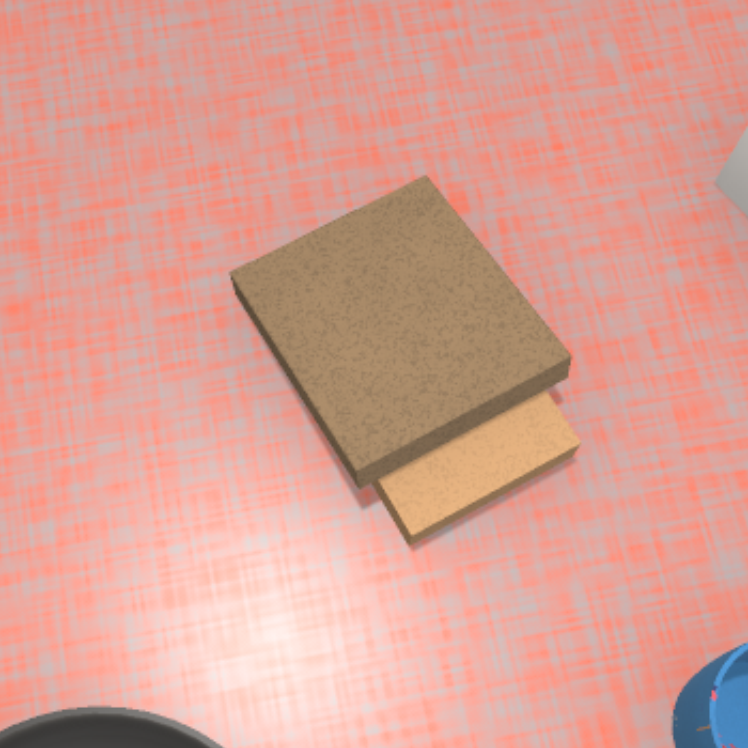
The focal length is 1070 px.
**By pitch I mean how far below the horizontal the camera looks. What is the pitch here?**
67 deg.

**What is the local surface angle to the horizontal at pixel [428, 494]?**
0 deg.

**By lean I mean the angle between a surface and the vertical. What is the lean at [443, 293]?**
79 deg.

